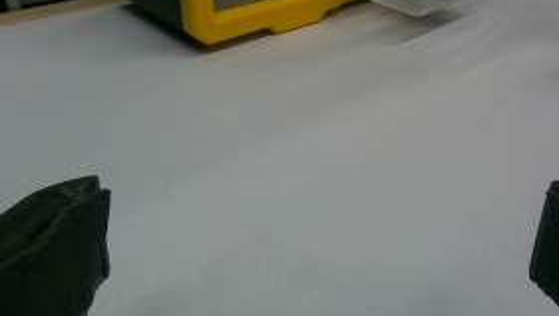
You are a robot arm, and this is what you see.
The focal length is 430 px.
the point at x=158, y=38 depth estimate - 13.4 inches
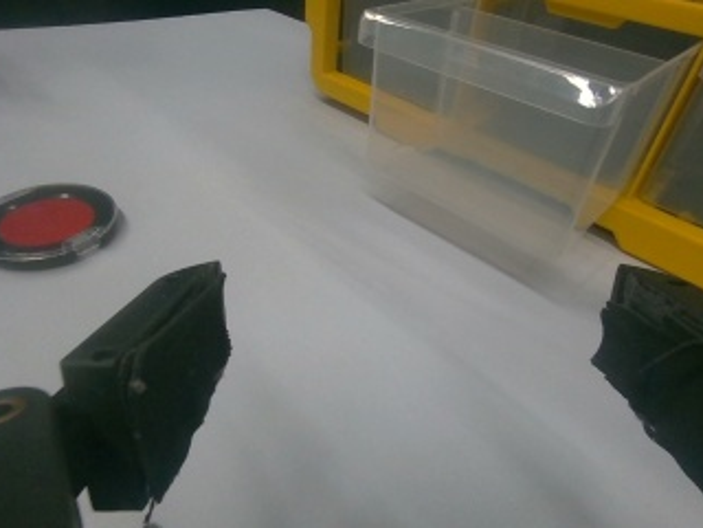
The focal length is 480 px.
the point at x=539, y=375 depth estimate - 7.5 inches
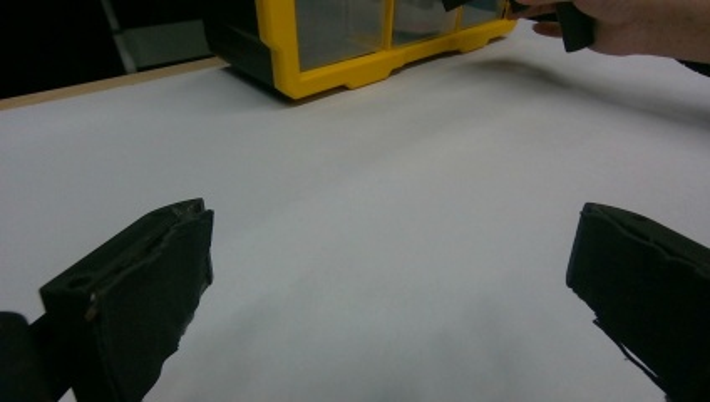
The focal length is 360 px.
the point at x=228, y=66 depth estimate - 15.8 inches
